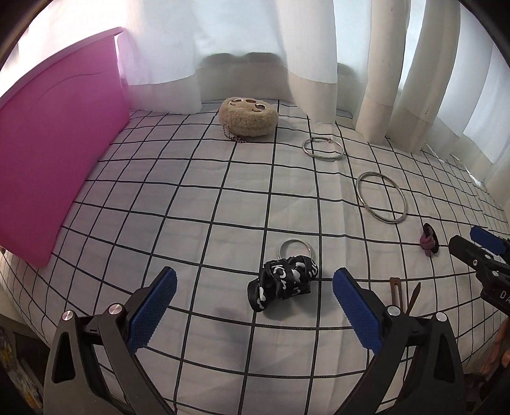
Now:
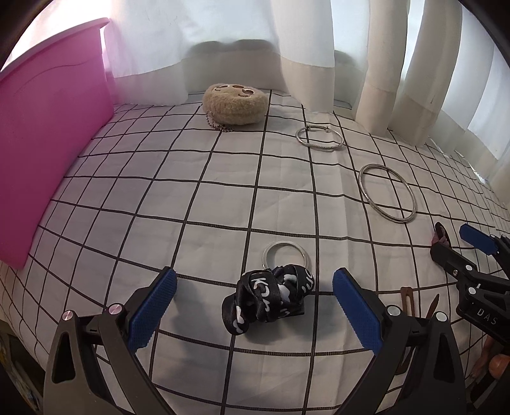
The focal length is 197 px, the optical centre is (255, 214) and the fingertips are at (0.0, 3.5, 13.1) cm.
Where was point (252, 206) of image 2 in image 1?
[267, 209]
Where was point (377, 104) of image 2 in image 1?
[375, 116]
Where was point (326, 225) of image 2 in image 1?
[328, 225]
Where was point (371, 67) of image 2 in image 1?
[370, 83]
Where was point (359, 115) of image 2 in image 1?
[359, 125]
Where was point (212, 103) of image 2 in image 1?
[229, 117]
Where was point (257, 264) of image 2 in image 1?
[272, 256]
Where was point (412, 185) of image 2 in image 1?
[404, 190]
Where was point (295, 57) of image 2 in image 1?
[302, 73]
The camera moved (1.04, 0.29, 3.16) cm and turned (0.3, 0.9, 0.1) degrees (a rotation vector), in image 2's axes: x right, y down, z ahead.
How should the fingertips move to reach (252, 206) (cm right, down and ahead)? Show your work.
Same point in image 1: (267, 209)
Lens distortion: small
Without the rotation = (267, 209) rotated by (-0.3, -0.9, -0.1) degrees = (264, 210)
Shift in x = 264 − 252 = 12 px
Pixels from centre = 264 − 255 = 9 px
Depth = (focal length × move right − pixels from centre × move ahead) / shift = (197 × 1.04 − 9 × 3.16) / 12 = (204.88 − 28.44) / 12 = 176.44 / 12 = 14.7 cm
Right of the camera = (x − centre x) × depth / focal length = (252 − 255) × 14.7 / 197 = -0.2 cm
Down from the camera = (y − centre y) × depth / focal length = (206 − 214) × 14.7 / 197 = -0.6 cm
Offset = (right, down, depth) − fingertips = (-0.2, -0.6, 14.7) − (0.0, 3.5, 13.1) = (-0.2, -4.1, 1.6) cm
Between the fingers? no
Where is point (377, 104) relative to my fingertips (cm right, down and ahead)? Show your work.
Same point in image 1: (375, 116)
Lens distortion: too large to triangulate
Depth by eye ≈ 18.0 cm
Right of the camera ≈ 15.1 cm
Down from the camera ≈ -13.6 cm
Offset = (right, down, depth) − fingertips = (15.1, -13.6, 18.0) − (0.0, 3.5, 13.1) = (15.1, -17.1, 4.9) cm
Between the fingers? no
